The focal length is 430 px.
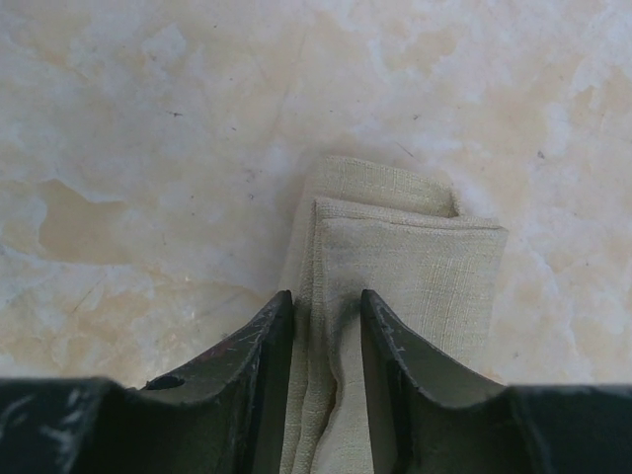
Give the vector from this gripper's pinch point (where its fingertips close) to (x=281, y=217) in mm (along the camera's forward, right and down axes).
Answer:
(29, -18, -29)

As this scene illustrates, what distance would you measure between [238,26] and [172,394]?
0.527 feet

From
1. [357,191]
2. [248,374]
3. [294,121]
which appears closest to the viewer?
[248,374]

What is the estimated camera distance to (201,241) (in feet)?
0.57

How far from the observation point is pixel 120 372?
166 millimetres

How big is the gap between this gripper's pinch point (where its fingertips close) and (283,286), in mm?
30

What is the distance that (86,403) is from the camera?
0.03 metres

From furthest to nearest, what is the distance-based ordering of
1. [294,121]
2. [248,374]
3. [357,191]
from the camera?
[294,121] → [357,191] → [248,374]

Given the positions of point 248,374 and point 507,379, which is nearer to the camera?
point 248,374

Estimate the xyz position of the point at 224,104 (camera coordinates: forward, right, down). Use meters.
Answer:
(0.177, -0.037, -0.054)

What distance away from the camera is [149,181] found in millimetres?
172

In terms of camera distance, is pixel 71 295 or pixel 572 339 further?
pixel 572 339

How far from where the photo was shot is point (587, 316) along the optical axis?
0.637 ft

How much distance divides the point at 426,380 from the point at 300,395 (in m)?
0.09

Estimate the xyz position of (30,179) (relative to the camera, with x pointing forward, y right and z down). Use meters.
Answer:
(0.166, -0.108, -0.022)

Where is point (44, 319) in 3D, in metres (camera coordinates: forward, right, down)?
(0.164, -0.101, 0.031)

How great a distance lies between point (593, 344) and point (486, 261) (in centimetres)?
8.9

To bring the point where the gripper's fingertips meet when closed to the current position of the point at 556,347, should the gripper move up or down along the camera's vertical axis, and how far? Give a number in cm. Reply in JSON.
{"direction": "down", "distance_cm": 3.0}

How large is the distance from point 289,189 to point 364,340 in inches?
3.07

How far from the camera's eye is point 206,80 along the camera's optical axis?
177mm

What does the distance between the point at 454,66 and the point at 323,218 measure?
4.23 inches

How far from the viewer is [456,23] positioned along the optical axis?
0.636 ft

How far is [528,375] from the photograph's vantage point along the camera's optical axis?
0.19 m

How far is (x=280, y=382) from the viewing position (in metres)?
0.11

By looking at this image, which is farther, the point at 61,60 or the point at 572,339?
the point at 572,339

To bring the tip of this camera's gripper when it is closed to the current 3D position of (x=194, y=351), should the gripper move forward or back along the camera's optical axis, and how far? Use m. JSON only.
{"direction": "forward", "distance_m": 0.021}

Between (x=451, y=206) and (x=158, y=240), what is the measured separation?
0.377 ft
